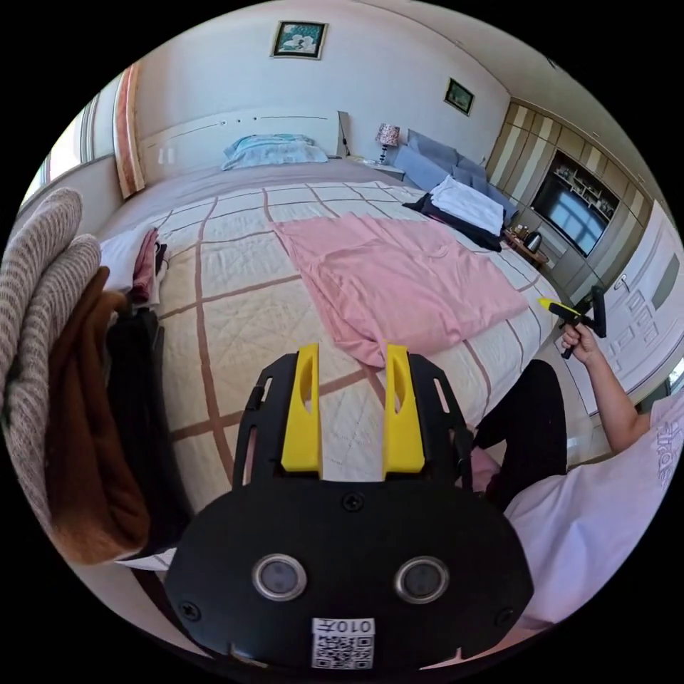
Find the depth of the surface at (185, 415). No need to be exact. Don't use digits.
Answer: Eighteen centimetres.
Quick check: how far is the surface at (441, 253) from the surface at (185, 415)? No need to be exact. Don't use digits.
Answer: Sixty-four centimetres.
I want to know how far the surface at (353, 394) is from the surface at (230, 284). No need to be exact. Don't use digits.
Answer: Twenty-seven centimetres.
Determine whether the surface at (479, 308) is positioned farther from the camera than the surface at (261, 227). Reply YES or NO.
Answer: NO.
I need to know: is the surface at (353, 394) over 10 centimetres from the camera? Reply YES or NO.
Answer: YES.
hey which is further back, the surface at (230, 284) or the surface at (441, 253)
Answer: The surface at (441, 253).
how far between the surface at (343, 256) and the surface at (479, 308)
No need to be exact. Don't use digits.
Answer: Thirty centimetres.
